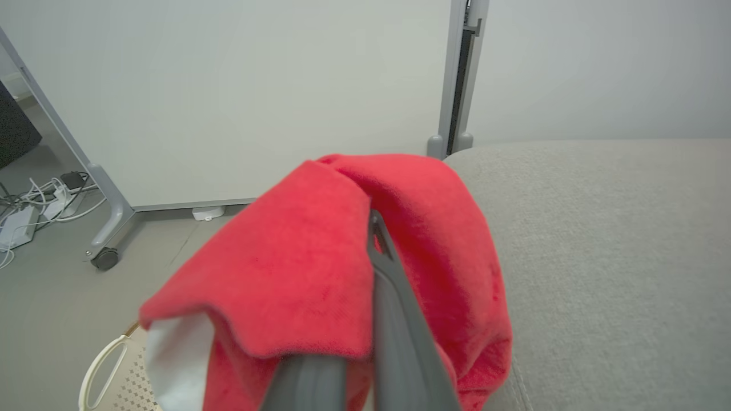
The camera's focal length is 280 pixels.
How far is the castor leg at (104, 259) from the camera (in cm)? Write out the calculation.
True size: about 7.0 cm
Opposite edges: (97, 268), (116, 248)
Size in the image = sqrt((116 - 97)^2 + (268 - 248)^2) = 28 px
Distance = focal length * true size / size in the image = 280 * 7.0 / 28 = 70.0 cm
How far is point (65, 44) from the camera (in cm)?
56.1
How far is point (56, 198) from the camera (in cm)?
100.7
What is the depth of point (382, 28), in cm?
57.2
